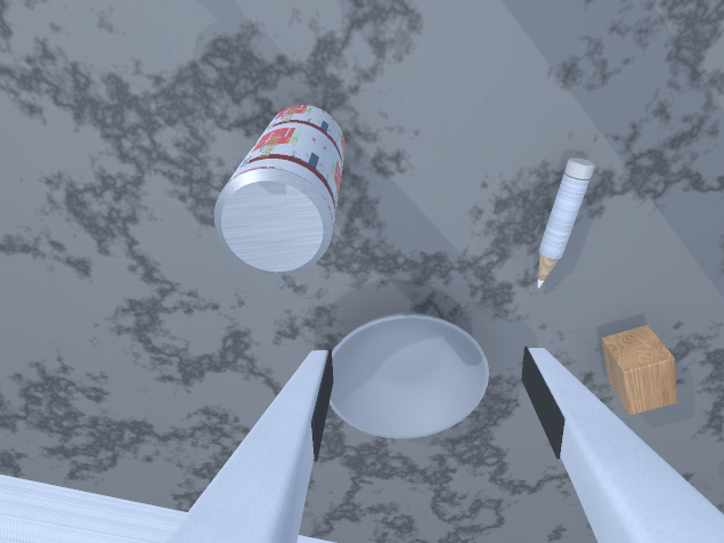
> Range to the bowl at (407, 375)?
0.437 meters
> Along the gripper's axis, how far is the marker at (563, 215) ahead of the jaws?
0.207 meters
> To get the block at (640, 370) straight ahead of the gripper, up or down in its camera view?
down
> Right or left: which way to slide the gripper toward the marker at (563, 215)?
right
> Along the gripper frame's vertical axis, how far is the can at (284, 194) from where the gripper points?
up by 0.039 meters
